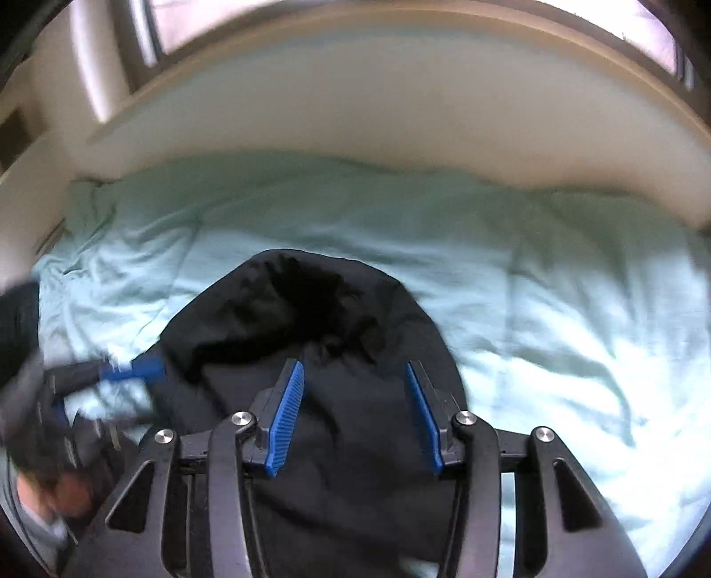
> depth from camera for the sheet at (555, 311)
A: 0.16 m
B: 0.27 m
A: 0.16 m
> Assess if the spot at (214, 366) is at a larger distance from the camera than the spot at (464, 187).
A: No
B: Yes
A: No
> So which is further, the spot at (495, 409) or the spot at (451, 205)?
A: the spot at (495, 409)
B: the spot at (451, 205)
B: the spot at (451, 205)
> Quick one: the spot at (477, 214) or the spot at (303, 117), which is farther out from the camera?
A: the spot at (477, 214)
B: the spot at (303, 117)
B: the spot at (303, 117)
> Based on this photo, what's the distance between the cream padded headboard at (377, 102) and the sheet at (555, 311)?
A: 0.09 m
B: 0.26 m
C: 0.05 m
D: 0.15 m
B: 0.26 m
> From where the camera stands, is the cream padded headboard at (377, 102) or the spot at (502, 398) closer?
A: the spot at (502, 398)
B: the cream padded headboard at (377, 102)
A: the spot at (502, 398)
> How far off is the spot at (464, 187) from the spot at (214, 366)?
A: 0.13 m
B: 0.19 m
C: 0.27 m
C: 0.27 m
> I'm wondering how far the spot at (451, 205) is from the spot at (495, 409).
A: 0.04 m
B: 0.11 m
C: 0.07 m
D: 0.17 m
D: 0.17 m
